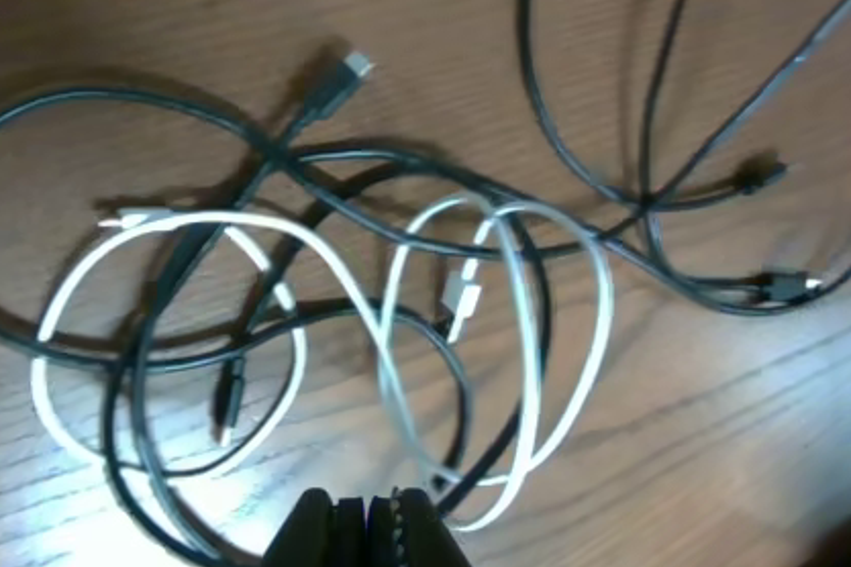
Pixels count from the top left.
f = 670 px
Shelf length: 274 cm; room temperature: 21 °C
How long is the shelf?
The shelf is 274 cm long.
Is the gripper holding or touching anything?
The gripper doesn't appear to be holding anything.
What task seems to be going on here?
The robot seems to be about to sort out or pick up tangled cables.
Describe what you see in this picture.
Several black cables and a white cable lie tangled on a wooden surface, with the dark tips of a gripper at the bottom edge.
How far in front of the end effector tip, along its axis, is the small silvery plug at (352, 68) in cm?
16.7
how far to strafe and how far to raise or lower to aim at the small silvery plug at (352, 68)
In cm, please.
left 0.4 / up 4.1
